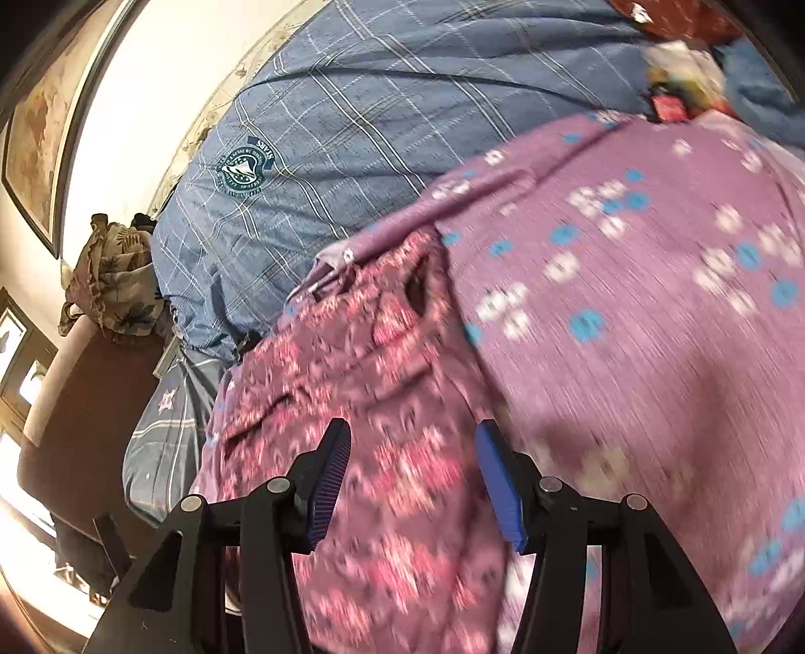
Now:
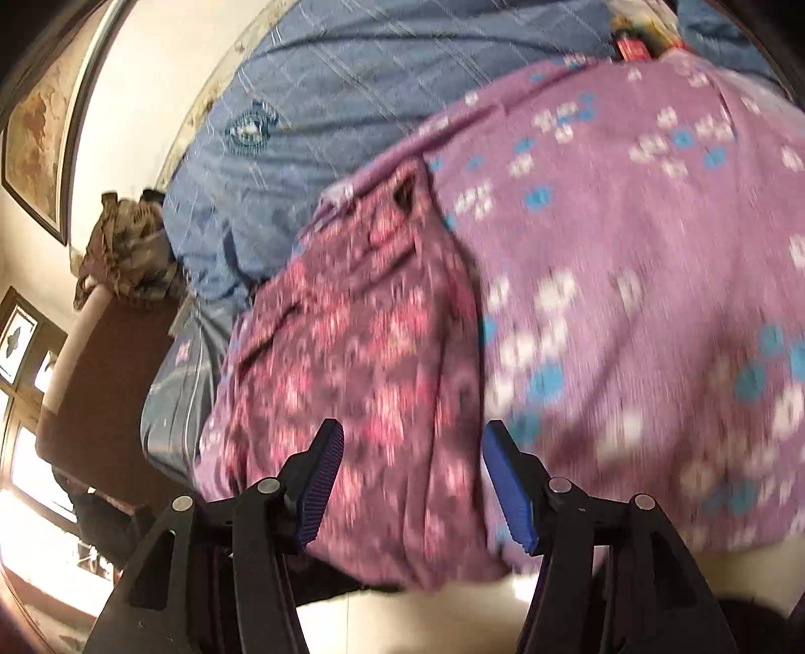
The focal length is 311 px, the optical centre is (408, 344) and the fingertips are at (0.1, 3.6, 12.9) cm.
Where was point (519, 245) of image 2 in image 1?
[562, 392]
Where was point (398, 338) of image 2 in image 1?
[410, 481]
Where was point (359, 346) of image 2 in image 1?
[362, 475]
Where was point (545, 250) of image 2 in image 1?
[594, 407]
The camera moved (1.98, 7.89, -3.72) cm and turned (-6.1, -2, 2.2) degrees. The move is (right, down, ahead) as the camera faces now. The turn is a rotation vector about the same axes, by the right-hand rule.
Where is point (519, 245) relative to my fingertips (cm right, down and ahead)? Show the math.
In image 1: (562, 392)
Lens distortion: too large to triangulate
Depth ≈ 20.4 cm
Right of the camera ≈ 8.0 cm
Down from the camera ≈ -7.1 cm
Offset = (right, down, depth) − fingertips = (8.0, -7.1, 20.4) − (0.1, 3.6, 12.9) = (7.9, -10.7, 7.5) cm
Between the fingers? no
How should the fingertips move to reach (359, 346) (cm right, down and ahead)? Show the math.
In image 1: (362, 475)
Lens distortion: too large to triangulate
Depth ≈ 27.9 cm
Right of the camera = (x − centre x) × depth / focal length = (359 − 408) × 27.9 / 311 = -4.4 cm
Down from the camera = (y − centre y) × depth / focal length = (346 − 344) × 27.9 / 311 = 0.2 cm
Offset = (right, down, depth) − fingertips = (-4.4, 0.2, 27.9) − (0.1, 3.6, 12.9) = (-4.5, -3.4, 15.0) cm
Between the fingers? no
